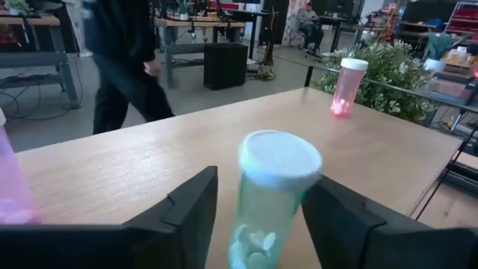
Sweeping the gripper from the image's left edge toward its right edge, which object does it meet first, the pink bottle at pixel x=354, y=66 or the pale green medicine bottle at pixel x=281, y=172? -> the pale green medicine bottle
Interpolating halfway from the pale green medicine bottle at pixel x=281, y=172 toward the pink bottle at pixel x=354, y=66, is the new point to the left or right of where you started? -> right
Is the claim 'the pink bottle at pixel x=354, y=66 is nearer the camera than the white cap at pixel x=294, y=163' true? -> no
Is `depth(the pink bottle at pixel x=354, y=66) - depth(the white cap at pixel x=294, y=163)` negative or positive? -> positive
